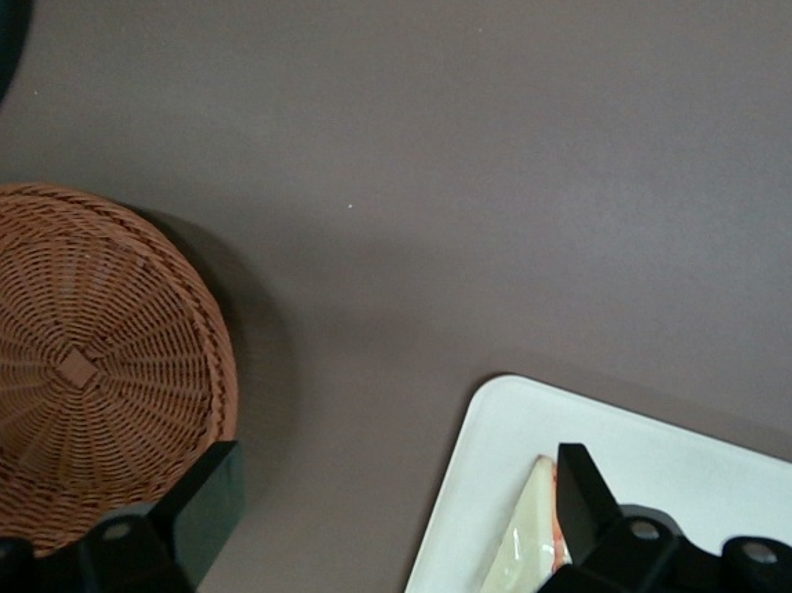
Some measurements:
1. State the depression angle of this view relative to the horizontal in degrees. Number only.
78
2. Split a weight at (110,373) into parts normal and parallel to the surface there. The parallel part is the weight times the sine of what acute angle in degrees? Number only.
3
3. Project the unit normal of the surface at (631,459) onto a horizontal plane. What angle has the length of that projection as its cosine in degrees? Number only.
90
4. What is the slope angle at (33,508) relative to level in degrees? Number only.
38
